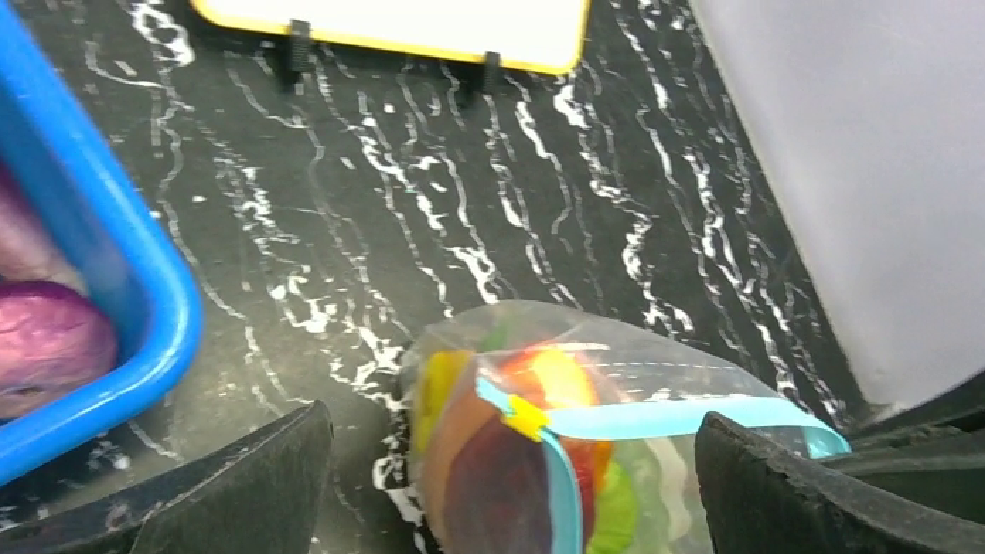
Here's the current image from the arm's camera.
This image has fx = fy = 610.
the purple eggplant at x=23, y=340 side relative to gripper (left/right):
left
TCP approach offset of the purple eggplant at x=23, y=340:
8.6 cm
